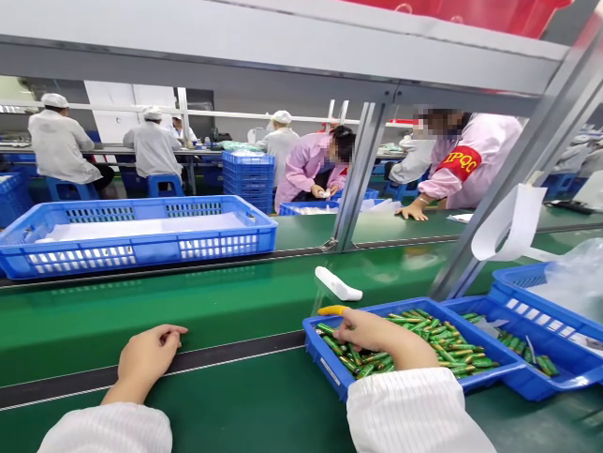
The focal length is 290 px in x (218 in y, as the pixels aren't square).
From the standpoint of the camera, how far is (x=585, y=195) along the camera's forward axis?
2110 mm

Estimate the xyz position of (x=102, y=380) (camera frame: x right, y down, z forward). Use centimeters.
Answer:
(-27.0, 27.3, 32.6)

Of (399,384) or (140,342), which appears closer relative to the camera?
(399,384)

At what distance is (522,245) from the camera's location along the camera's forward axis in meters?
0.43

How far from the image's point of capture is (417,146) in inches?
185.97

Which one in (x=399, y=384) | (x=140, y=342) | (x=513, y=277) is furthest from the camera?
(x=513, y=277)

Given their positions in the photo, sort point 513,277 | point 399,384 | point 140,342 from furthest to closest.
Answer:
point 513,277
point 140,342
point 399,384

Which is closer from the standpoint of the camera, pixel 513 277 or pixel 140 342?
pixel 140 342

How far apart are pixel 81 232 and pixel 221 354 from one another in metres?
0.72

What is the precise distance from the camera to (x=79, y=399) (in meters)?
0.29

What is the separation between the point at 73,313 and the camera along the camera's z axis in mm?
496

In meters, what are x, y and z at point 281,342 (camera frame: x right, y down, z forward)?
(-0.031, 0.244, 0.429)

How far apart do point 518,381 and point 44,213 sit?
1.15m

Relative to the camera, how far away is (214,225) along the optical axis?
1042 millimetres

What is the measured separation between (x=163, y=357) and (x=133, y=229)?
27.51 inches

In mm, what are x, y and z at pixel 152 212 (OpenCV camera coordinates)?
(-508, -58, 969)

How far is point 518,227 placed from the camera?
0.42m

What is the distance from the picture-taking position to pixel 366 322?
1.102 feet

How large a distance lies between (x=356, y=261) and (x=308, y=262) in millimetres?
893

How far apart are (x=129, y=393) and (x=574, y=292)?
2.671 feet

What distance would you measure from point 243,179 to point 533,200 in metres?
2.87

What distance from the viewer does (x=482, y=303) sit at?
567 millimetres
